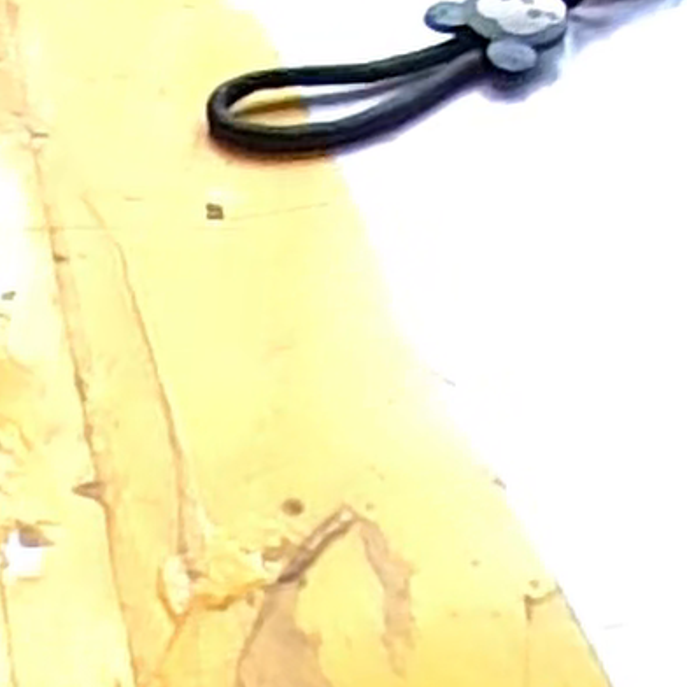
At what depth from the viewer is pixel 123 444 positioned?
17.5 cm

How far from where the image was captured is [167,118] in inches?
9.31

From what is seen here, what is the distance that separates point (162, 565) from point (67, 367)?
0.127 ft

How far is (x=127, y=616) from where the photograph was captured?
15.6 cm

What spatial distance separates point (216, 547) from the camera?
0.537ft

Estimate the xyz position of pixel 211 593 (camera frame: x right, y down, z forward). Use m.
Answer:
(-0.016, 0.029, 0.158)

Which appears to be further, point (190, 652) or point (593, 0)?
point (593, 0)

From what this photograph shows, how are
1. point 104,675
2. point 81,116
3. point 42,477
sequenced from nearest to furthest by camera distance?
point 104,675 < point 42,477 < point 81,116

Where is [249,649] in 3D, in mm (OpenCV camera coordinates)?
(-11, 34, 152)

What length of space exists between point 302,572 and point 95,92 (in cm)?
12.0

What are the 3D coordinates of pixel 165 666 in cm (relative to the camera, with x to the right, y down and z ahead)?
(-2.0, 3.6, 15.0)

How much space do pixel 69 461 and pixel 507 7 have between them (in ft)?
0.45

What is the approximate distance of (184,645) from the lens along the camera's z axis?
15.3 centimetres

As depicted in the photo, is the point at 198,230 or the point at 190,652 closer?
the point at 190,652

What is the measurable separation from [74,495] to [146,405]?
1.7 centimetres

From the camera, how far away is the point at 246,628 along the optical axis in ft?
0.51

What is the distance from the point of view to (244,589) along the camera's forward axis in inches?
6.25

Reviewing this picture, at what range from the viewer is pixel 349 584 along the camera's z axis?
0.523 feet

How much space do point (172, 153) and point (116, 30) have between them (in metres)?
0.05

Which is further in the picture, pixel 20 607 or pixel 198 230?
pixel 198 230

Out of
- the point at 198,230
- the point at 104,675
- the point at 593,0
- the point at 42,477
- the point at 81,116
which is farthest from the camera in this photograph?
the point at 593,0

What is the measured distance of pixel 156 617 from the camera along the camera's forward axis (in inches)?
6.12
